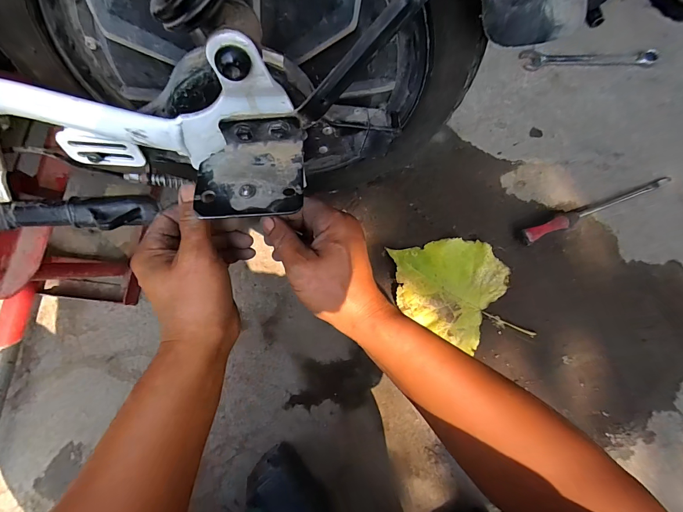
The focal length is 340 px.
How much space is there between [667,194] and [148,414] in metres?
0.78

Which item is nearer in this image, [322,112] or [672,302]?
[322,112]

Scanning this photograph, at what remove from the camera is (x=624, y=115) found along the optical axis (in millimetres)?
598

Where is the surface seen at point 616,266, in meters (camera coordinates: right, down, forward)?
(0.439, 0.017, 0.544)

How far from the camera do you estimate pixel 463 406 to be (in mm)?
261

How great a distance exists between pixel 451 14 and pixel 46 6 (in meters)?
0.26

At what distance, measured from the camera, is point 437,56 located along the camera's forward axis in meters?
0.24

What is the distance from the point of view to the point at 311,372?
20.72 inches

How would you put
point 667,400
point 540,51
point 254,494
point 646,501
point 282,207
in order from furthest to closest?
point 540,51 > point 667,400 > point 254,494 > point 646,501 > point 282,207

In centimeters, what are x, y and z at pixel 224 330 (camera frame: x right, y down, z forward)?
(-9.2, 5.9, 26.9)

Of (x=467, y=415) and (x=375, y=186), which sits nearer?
(x=467, y=415)

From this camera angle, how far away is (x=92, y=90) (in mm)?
274

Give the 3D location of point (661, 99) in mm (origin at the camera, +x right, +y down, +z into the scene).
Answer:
(582, -285, 620)

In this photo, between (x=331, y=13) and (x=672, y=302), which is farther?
(x=672, y=302)

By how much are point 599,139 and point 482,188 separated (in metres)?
0.23

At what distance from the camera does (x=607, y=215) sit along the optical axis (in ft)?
1.88

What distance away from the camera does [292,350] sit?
0.53 meters

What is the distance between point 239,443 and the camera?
507 millimetres

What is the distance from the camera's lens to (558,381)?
1.712 feet

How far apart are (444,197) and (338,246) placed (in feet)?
1.22

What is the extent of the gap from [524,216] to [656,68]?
1.270 feet

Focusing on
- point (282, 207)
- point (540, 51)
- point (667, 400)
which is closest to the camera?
point (282, 207)

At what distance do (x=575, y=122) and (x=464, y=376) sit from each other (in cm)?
57.2
